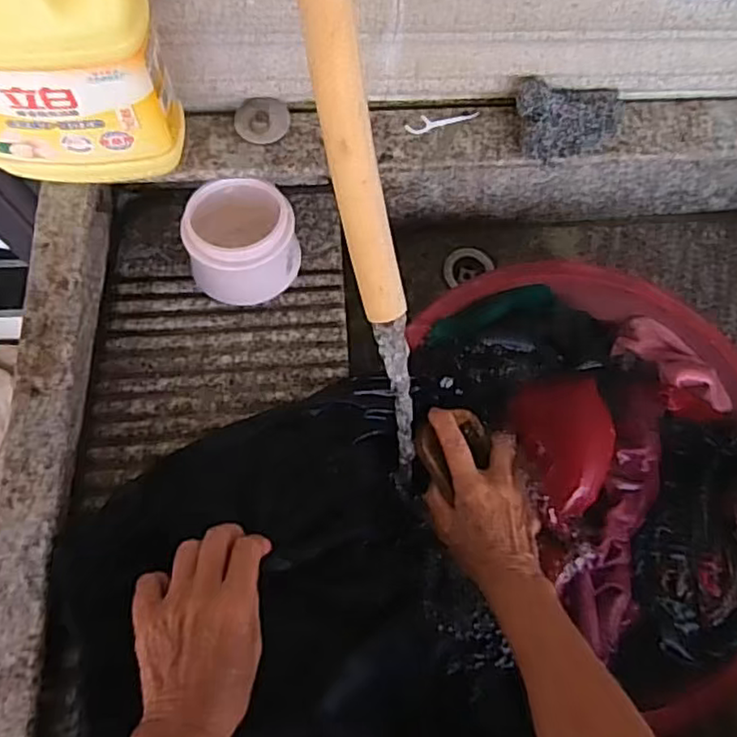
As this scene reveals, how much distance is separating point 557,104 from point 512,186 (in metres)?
0.16

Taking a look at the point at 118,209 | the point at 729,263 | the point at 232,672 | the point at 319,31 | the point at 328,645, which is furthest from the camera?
the point at 729,263

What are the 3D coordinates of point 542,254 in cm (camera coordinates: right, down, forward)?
(20.3, -13.7, 74.3)

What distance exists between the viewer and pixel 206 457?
51.4cm

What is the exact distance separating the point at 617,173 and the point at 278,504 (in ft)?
1.58

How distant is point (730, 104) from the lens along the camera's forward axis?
561 mm

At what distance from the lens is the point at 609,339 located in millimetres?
614

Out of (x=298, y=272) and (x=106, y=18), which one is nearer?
(x=106, y=18)

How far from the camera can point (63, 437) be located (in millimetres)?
469

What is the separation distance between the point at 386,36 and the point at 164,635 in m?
0.44

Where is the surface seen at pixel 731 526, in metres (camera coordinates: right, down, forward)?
(0.300, 0.126, 0.555)

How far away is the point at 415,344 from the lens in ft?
1.91

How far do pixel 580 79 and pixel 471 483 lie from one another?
351 millimetres

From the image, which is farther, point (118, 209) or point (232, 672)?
point (118, 209)

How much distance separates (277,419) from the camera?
21.03 inches

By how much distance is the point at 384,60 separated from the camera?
1.616 ft

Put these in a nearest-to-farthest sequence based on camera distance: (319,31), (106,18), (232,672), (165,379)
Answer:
(319,31) < (106,18) < (232,672) < (165,379)

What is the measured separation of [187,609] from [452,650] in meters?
0.20

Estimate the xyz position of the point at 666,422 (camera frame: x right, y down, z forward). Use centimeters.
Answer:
(26.3, 4.5, 58.2)

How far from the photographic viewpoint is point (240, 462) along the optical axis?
1.700 ft

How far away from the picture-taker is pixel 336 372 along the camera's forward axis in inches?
22.46

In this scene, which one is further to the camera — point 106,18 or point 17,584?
point 17,584

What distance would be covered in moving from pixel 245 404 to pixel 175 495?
0.308 ft
